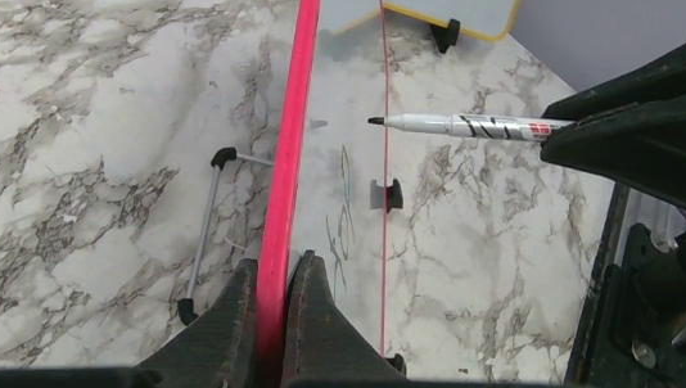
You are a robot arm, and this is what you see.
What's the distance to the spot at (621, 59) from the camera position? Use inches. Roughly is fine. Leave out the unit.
32
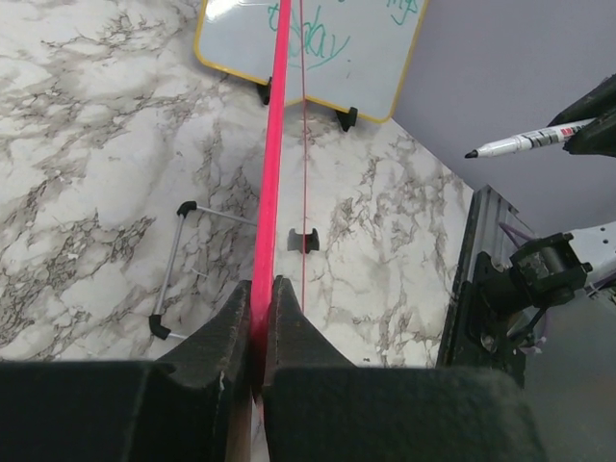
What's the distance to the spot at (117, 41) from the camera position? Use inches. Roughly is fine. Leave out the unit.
21
